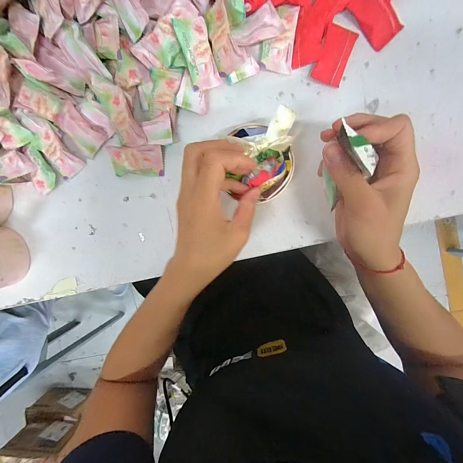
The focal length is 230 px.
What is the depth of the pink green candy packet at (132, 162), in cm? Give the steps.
Edges: (111, 161), (164, 160)
True span ≈ 6.5 cm
Apparent span = √((164 - 111)² + (161 - 160)²) = 53 px
Depth = focal length · true span / apparent span = 230 · 6.5 / 53 = 28.2 cm
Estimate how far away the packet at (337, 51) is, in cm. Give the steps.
Edges: (344, 27), (322, 84)
True span ≈ 6.7 cm
Apparent span = √((344 - 322)² + (84 - 27)²) = 61 px
Depth = focal length · true span / apparent span = 230 · 6.7 / 61 = 25.3 cm
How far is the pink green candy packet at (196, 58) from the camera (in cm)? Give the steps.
Edges: (185, 18), (209, 89)
True span ≈ 8.2 cm
Apparent span = √((209 - 185)² + (89 - 18)²) = 75 px
Depth = focal length · true span / apparent span = 230 · 8.2 / 75 = 25.1 cm
